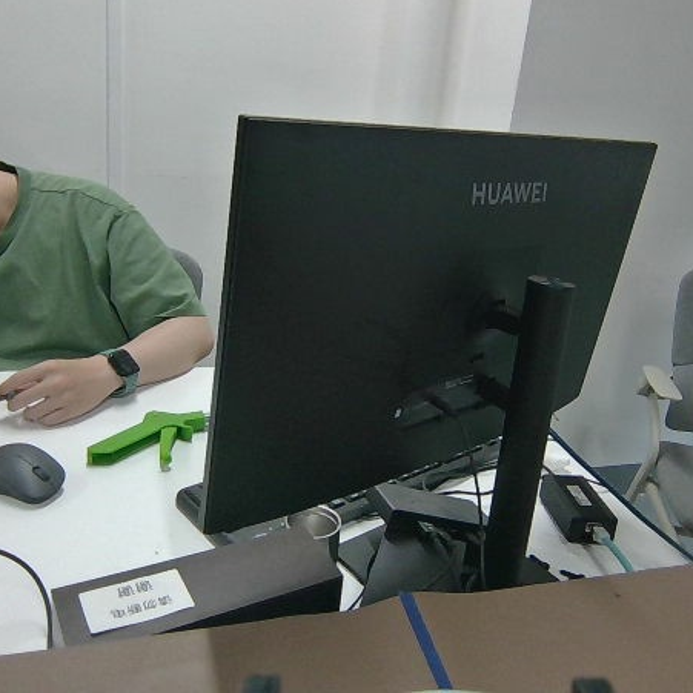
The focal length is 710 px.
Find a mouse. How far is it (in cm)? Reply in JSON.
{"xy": [19, 470], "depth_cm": 78.5}
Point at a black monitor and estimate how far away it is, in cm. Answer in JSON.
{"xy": [384, 246], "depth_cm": 54.0}
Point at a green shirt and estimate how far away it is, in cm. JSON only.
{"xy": [77, 277], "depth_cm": 116.6}
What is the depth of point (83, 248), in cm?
116.5
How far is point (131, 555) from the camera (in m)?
0.715
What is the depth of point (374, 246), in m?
0.533
